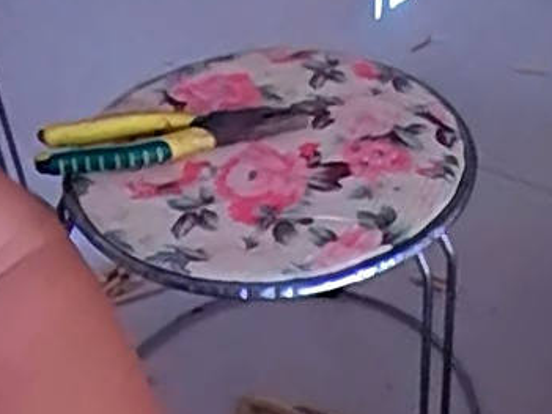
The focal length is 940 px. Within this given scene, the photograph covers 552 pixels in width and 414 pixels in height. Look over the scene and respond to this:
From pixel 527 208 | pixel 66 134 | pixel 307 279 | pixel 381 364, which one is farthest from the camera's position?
pixel 527 208

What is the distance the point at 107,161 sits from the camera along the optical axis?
0.663m

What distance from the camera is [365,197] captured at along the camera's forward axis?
624 millimetres

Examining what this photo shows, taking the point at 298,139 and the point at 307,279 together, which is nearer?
the point at 307,279

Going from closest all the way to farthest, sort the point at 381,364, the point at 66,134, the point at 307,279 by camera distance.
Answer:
the point at 307,279 → the point at 66,134 → the point at 381,364

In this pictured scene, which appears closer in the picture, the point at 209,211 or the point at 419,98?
the point at 209,211

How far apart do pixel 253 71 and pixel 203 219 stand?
0.176m

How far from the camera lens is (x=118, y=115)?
69.0cm

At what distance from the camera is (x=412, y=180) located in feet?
2.103

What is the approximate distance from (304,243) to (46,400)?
0.986ft

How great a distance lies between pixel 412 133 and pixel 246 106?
130mm

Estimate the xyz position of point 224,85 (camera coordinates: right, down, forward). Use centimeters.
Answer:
(-4.0, -9.4, 74.0)

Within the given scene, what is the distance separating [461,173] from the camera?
0.640 metres

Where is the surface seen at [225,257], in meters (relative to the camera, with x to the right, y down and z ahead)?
(-0.031, 0.031, 0.587)

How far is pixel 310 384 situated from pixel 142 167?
0.343 meters

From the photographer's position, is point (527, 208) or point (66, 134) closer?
point (66, 134)

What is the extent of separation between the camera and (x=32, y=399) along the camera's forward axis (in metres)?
0.311

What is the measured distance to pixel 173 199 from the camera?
63.8cm

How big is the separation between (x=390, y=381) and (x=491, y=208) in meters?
0.379

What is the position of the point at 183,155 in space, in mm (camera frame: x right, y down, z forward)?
(-65, -37, 671)

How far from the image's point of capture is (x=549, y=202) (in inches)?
44.93

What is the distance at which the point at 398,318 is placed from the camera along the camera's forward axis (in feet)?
3.140

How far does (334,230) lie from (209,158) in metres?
0.120
